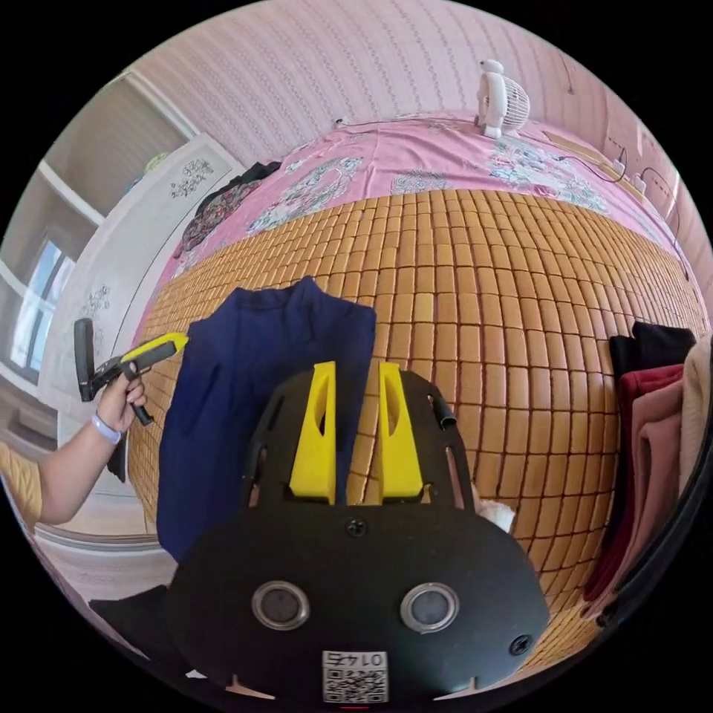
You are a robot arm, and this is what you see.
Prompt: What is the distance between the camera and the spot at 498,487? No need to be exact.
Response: 133 millimetres.

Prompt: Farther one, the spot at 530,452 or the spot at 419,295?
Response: The spot at 419,295.

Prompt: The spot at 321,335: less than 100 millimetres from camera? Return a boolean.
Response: False

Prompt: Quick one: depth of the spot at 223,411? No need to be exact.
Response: 263 millimetres.

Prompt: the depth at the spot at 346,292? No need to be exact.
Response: 255 millimetres.

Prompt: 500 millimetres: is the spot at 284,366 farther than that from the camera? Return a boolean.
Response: False

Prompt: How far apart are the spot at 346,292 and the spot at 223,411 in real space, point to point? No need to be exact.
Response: 240 millimetres.

